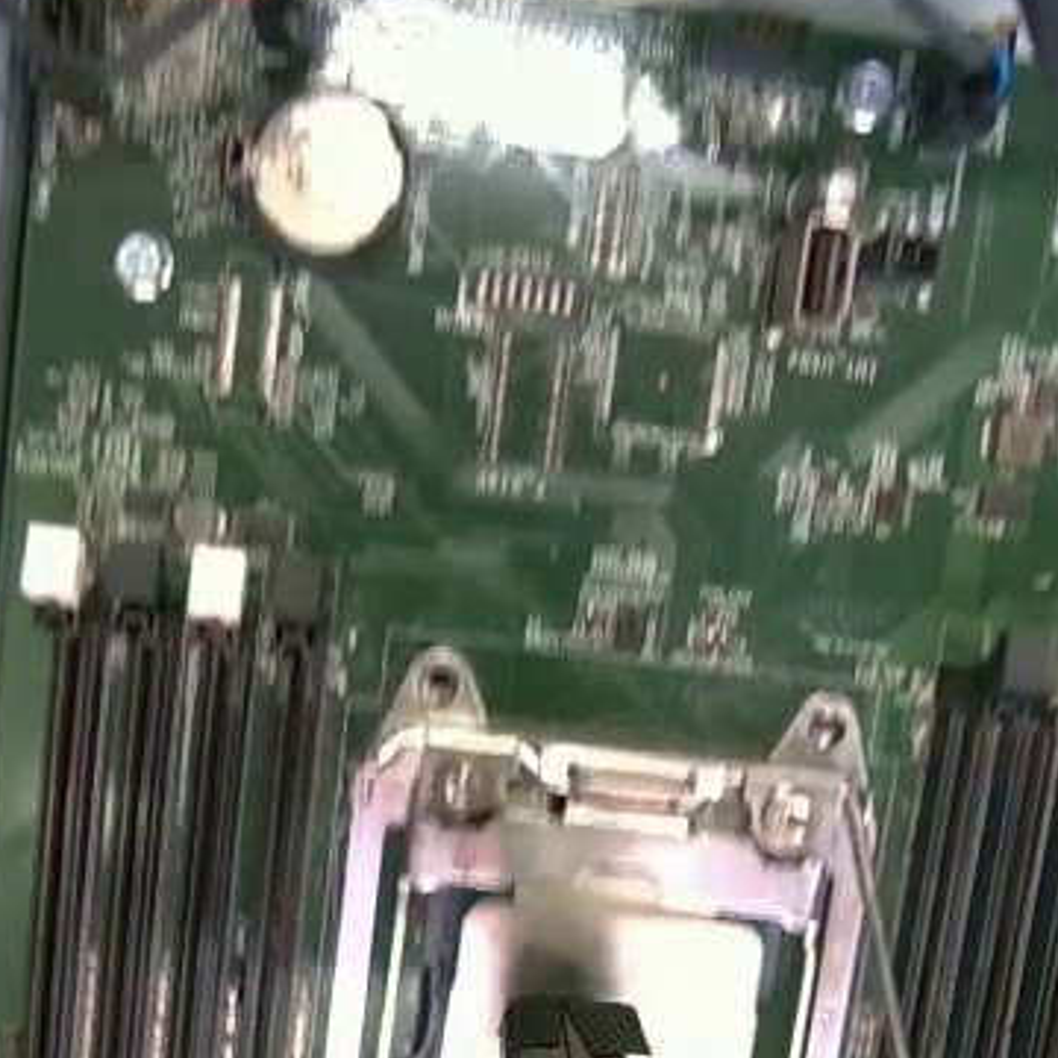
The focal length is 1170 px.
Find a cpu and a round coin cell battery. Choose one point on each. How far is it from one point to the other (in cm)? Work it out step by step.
Cpu: at (695, 1009), depth: about 16.6 cm
Round coin cell battery: at (327, 171), depth: about 15.3 cm
Difference in the image plane: about 12.5 cm
Depth difference = 16.6 - 15.3 = 1.3 cm
Straight-line distance = sqrt(difference in the image plane^2 + depth difference^2) = sqrt(12.5^2 + 1.3^2) = 12.6 cm
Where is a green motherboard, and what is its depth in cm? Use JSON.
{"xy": [677, 442], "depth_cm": 16.5}
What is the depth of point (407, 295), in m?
0.161
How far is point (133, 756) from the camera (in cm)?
16.4
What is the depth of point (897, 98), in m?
0.161
